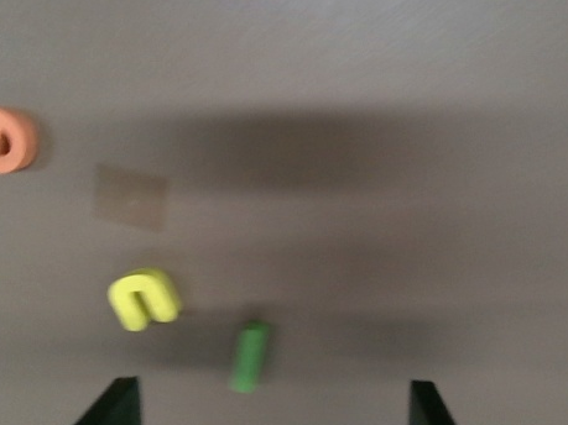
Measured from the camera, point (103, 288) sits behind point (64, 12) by 0.03 m.
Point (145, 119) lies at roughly 0.19 m from the camera.
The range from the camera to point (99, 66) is 0.18 m.
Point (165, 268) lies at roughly 0.20 m from the camera.
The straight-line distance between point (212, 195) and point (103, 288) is 0.07 m.
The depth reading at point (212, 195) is 0.19 m.
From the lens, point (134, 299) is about 0.20 m away.
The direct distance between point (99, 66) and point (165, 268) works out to 0.08 m.
